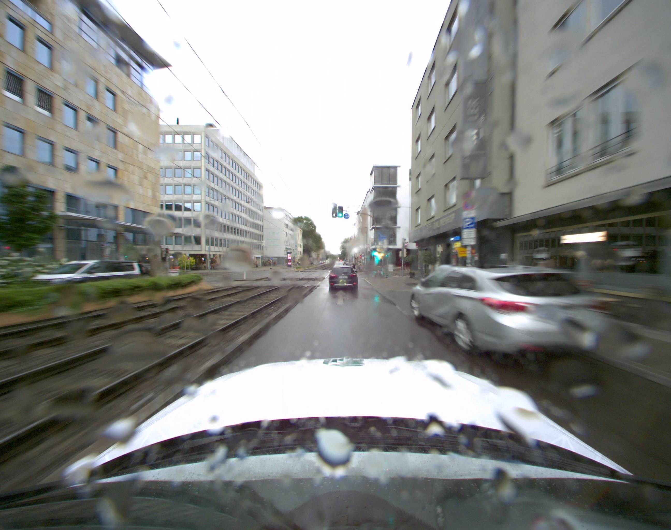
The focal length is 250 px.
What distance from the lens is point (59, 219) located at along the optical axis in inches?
576

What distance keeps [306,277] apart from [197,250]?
32336 millimetres

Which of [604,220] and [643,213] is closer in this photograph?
[643,213]

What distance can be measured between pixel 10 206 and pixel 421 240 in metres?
28.4

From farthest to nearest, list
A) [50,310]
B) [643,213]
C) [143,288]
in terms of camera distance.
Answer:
[143,288] > [50,310] > [643,213]

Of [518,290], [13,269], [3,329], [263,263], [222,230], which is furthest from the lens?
[263,263]

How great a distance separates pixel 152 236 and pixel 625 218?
1358 inches

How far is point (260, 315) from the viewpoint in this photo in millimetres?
8021

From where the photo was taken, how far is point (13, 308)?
683 centimetres

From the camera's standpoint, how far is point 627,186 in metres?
5.75

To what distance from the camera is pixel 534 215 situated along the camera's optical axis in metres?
7.51

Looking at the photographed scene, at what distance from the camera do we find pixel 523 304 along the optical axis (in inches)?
138

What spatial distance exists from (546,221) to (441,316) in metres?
5.94

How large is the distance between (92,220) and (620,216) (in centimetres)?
2826

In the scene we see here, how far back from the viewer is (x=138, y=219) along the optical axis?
83.8ft

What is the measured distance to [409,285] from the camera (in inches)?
661

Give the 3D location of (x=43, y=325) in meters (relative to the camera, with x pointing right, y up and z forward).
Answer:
(-7.38, -1.53, 6.24)

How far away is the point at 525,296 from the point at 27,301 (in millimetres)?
11990

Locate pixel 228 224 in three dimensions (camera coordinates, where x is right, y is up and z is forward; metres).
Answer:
(-26.85, 9.24, 60.12)

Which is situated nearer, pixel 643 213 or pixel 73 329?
pixel 643 213

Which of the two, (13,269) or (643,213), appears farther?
(13,269)

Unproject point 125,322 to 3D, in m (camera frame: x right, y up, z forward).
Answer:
(-5.82, -1.58, 6.80)

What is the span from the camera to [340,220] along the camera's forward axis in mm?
23847
